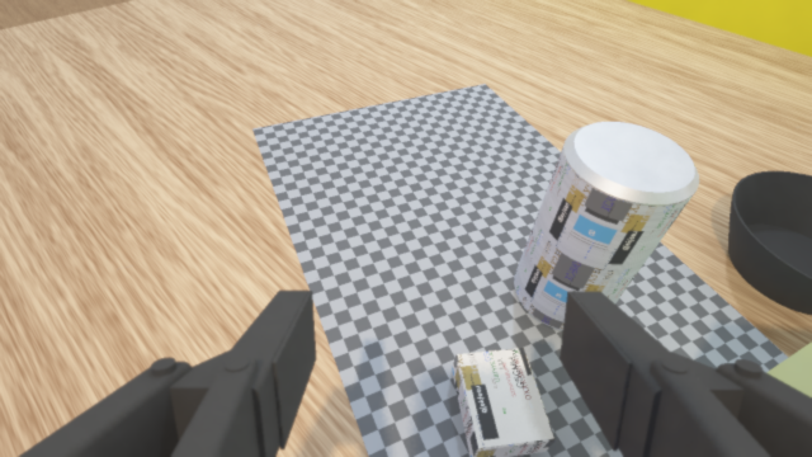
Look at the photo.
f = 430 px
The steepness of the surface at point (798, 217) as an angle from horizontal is 64°.
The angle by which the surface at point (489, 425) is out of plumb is 90°.
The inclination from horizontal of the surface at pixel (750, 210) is 64°.
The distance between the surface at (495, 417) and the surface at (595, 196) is 123 mm.
